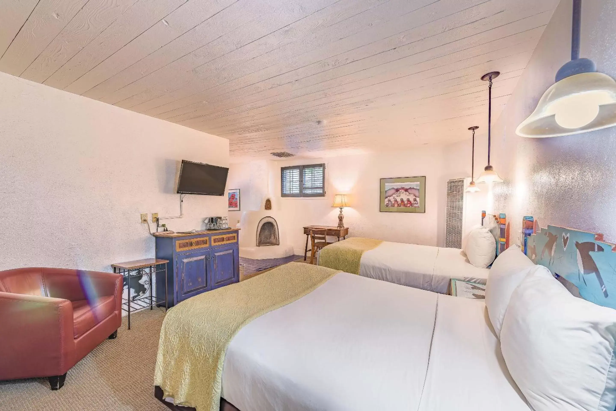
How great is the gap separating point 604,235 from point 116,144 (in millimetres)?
3957

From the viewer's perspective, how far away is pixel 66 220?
244 cm

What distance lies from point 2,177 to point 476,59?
3.96 meters

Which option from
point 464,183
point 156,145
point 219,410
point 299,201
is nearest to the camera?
point 219,410

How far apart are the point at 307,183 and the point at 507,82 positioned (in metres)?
4.29

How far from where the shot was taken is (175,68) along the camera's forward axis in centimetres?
194

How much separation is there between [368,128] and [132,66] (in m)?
2.75

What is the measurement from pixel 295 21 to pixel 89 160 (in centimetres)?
265

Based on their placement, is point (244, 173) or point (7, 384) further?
point (244, 173)

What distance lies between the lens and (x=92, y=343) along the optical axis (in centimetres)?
203

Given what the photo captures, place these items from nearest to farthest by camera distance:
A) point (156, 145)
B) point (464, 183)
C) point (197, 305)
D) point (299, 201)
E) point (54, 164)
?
point (197, 305) → point (54, 164) → point (156, 145) → point (464, 183) → point (299, 201)

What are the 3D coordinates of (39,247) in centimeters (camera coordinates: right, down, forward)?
(-255, 40, 229)

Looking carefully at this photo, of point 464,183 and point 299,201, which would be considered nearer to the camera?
point 464,183

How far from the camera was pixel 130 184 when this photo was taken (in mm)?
2961

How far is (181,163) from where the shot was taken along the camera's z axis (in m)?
3.27

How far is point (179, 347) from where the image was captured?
4.69 feet

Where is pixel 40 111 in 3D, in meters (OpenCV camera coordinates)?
(-2.54, -0.89, 2.29)

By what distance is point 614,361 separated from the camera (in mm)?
703

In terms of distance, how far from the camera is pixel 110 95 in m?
2.51

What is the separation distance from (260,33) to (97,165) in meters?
2.41

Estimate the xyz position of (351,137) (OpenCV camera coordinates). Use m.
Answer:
(0.71, -1.11, 3.94)

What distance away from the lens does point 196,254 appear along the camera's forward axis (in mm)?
3273

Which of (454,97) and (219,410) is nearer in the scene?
(219,410)
